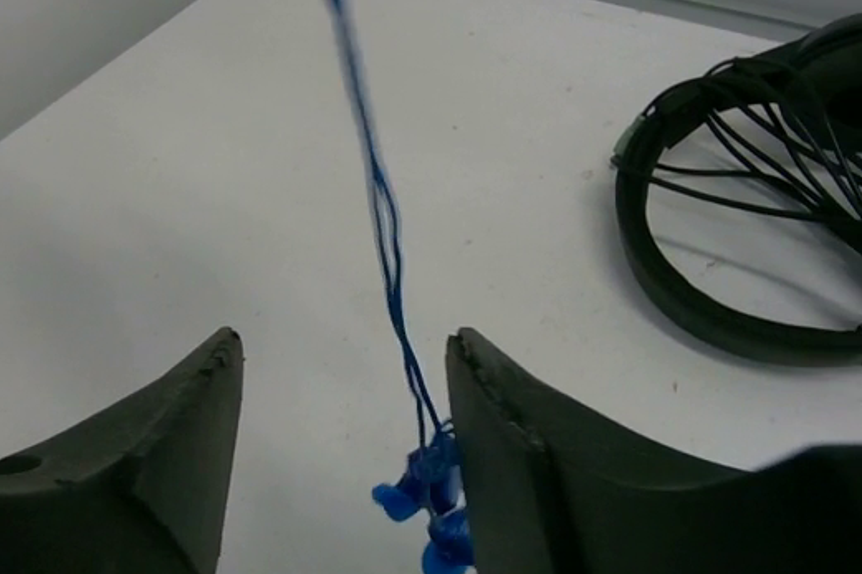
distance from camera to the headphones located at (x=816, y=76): 0.30 metres
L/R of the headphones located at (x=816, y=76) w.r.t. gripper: Right
